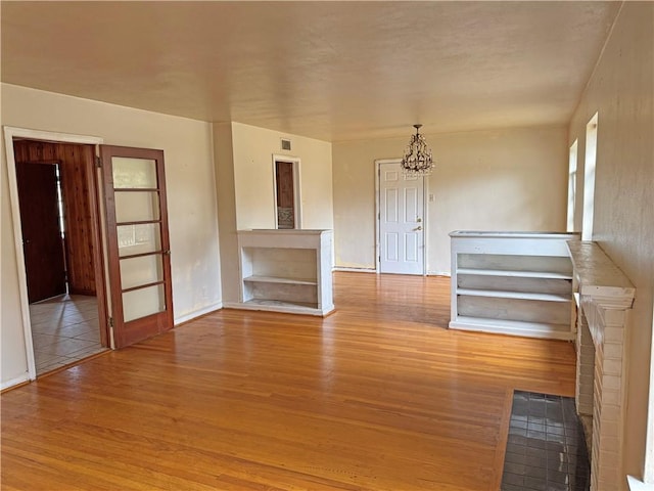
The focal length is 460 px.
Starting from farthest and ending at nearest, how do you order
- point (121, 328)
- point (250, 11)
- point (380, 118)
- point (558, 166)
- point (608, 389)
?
1. point (558, 166)
2. point (380, 118)
3. point (121, 328)
4. point (250, 11)
5. point (608, 389)

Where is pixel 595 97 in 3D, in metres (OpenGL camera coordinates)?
(2.10, 1.16, -3.59)

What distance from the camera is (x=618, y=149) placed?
7.81ft

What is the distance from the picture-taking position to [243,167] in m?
6.15

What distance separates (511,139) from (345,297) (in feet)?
12.2

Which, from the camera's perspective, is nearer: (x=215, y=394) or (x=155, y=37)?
(x=155, y=37)

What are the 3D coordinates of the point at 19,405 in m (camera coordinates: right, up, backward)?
(-2.31, -1.20, -3.45)

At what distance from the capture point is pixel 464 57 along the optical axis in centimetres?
329

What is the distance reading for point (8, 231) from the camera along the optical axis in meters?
3.73

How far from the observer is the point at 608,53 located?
289cm

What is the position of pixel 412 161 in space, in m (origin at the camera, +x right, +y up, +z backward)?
(1.35, 1.34, -7.27)

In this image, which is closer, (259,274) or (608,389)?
(608,389)

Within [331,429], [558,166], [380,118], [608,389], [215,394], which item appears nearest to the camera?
[608,389]

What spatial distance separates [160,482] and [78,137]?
3.24 meters

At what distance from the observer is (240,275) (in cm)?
617

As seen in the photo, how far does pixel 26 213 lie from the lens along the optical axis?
22.5ft

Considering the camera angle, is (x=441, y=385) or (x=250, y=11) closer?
(x=250, y=11)

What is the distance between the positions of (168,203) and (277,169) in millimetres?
3848

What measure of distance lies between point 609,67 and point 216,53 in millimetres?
2504

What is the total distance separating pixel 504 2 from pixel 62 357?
4.71m

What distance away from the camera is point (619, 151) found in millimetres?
2350

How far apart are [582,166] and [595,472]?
3.07 metres

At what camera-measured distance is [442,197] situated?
26.3 ft
